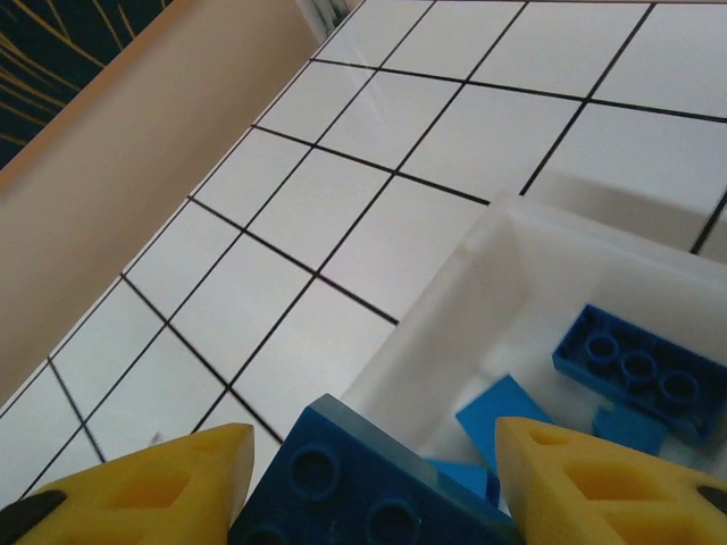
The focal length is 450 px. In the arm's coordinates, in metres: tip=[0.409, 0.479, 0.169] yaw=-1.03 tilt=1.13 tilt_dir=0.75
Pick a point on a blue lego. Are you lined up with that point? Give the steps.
Blue lego: pixel (341, 466)
Spot straight below the gripper: (373, 442)
Error right in the image ≈ -0.002 m
Error up in the image ≈ -0.006 m
Image right, in the arm's axes = (cos(yaw), sin(yaw)) = (cos(-1.03), sin(-1.03)) = (0.515, -0.857)
Image up, in the arm's axes = (-sin(yaw), cos(yaw)) = (0.857, 0.515)
Move = error right · image right + error up · image up = -0.002 · (0.515, -0.857) + (-0.006) · (0.857, 0.515) = (-0.006, -0.001) m
Target = tip + move = (0.409, 0.479) + (-0.006, -0.001) = (0.403, 0.478) m
Length of the move = √((-0.006)² + (-0.001)²) = 0.006 m
Lined up (within 0.02 m)? 0.006 < 0.02, so yes
